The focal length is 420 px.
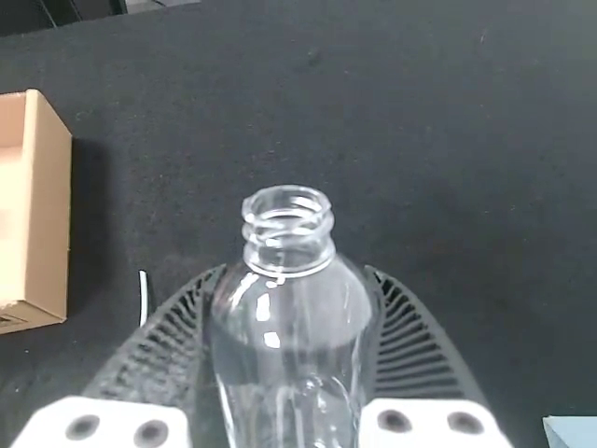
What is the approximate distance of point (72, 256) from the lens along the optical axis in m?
0.30

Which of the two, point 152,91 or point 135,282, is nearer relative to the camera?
point 135,282

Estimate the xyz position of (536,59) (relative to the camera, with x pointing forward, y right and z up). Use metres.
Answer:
(0.372, 0.214, 0.141)

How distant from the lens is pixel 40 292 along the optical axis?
25.4cm

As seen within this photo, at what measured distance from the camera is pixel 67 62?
38.1 centimetres

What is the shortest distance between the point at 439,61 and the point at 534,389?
0.27 m

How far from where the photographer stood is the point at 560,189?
1.037 ft

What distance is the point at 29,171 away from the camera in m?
0.27

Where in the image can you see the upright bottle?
(287, 224)

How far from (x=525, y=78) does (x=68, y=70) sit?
1.306 ft

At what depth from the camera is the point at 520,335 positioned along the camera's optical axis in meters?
0.27

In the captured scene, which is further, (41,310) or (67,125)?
(67,125)

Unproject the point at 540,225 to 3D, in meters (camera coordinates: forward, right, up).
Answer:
(0.303, 0.177, -0.004)

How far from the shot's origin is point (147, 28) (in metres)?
0.40

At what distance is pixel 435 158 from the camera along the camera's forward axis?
32.9cm

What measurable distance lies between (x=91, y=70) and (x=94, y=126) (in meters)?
0.06

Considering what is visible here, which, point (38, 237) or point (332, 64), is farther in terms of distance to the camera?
point (332, 64)

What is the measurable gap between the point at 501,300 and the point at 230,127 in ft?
0.78
